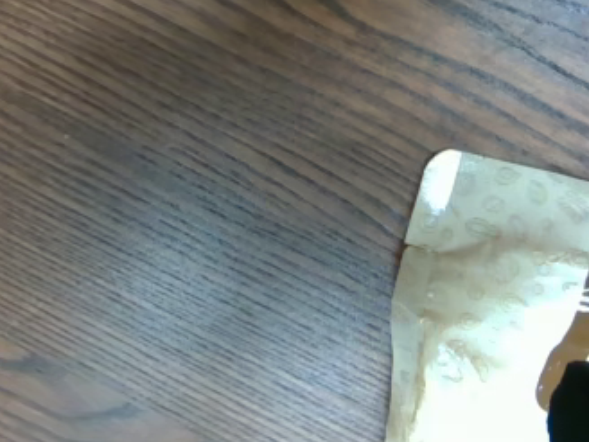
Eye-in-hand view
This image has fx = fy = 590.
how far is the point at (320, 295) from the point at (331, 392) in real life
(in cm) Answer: around 3.6 centimeters
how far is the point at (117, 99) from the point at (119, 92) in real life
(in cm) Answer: around 0.2 centimeters
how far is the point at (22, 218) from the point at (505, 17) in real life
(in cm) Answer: around 15.2 centimeters
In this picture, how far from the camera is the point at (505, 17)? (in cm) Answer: around 14.3 centimeters
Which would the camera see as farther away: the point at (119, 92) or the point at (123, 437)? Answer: the point at (123, 437)
